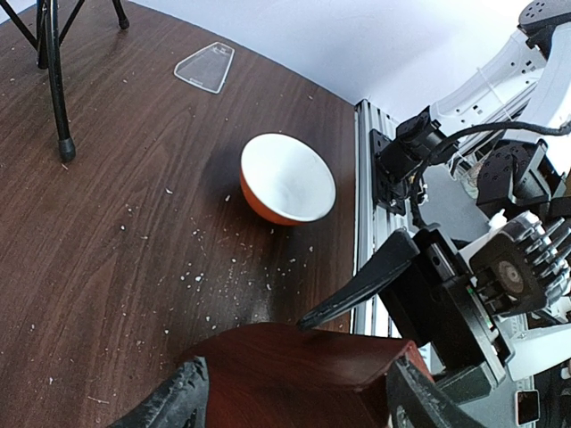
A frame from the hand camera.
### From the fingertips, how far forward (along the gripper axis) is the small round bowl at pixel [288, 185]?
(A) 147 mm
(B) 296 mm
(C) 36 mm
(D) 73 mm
B

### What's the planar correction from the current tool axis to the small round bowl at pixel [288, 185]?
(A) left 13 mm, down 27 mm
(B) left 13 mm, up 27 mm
A

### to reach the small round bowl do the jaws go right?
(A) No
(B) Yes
A

